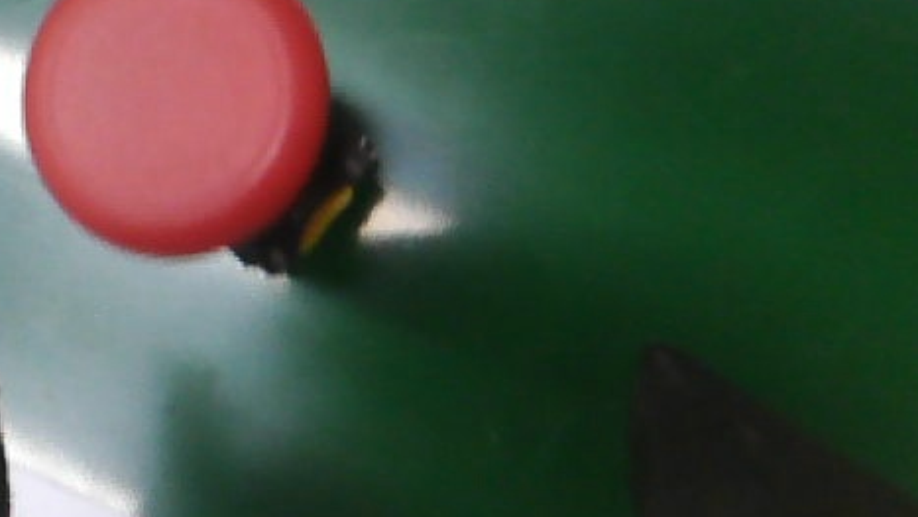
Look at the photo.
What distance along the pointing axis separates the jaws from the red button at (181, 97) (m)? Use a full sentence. Along where the gripper points, the separation between its tips and the red button at (181, 97) is 0.015m.
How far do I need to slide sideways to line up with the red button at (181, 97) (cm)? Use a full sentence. The lateral offset of the red button at (181, 97) from the gripper fingertips is 1.8cm left.
